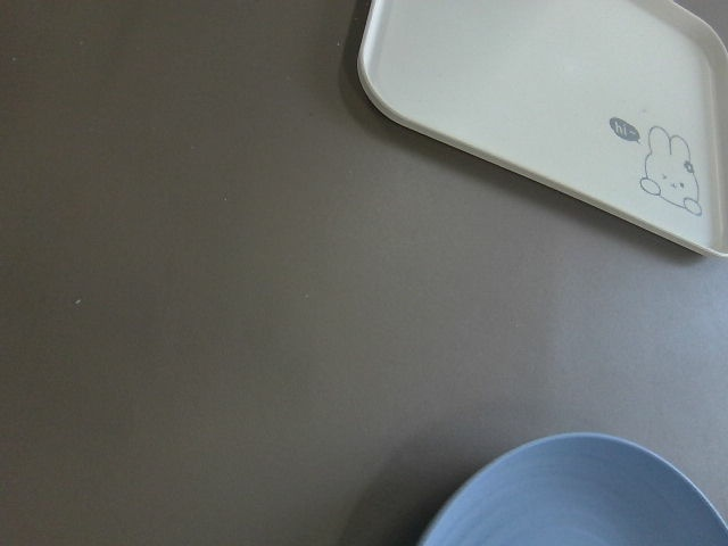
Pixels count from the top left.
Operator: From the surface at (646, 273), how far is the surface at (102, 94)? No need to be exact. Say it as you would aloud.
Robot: three hundred thirty-five millimetres
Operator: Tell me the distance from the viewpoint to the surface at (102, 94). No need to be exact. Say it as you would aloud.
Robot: two hundred forty-six millimetres
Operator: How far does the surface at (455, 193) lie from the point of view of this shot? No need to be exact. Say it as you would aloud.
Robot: three hundred seven millimetres
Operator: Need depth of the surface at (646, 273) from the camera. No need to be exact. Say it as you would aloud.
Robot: three hundred forty-nine millimetres
